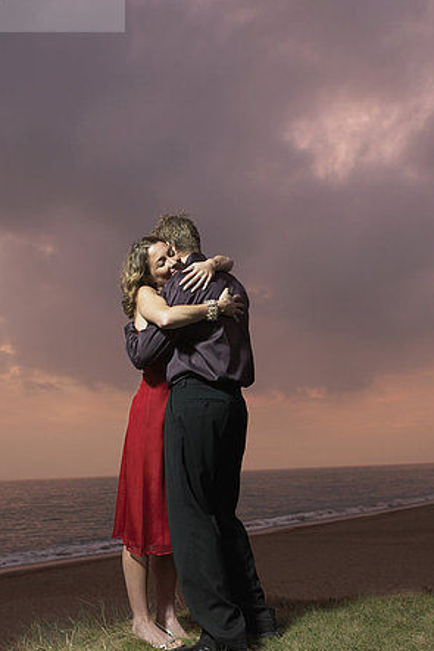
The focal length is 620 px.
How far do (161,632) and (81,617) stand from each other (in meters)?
1.33

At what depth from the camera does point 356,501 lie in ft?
89.2

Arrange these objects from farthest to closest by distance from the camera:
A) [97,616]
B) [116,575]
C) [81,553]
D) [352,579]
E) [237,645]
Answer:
[81,553] > [116,575] > [352,579] > [97,616] > [237,645]

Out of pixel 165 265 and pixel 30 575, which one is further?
pixel 30 575

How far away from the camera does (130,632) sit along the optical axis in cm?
371

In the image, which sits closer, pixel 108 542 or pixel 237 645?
pixel 237 645

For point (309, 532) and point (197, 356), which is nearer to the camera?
point (197, 356)

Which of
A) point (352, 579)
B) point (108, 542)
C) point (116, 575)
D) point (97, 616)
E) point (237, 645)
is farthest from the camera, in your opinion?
point (108, 542)

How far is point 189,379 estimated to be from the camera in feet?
11.1

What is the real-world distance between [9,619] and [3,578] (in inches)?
126

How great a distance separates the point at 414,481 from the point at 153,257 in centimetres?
5118

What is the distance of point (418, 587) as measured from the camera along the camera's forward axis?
5.69 metres

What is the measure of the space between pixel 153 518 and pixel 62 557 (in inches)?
340

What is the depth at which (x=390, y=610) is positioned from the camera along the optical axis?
4.12 meters

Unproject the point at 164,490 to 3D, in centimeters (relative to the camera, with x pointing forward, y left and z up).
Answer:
(359, 31, -97)

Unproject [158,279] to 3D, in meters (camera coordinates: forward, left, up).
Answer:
(3.67, 0.35, 0.26)

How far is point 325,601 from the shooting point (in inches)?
180

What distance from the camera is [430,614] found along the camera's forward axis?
12.8ft

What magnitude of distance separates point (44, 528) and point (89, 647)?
1894 centimetres

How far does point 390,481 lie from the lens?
52.7 meters

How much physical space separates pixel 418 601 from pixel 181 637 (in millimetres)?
1781

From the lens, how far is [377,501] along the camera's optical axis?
2589cm

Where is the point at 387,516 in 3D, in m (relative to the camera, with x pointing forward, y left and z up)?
(15.02, -4.15, -4.66)
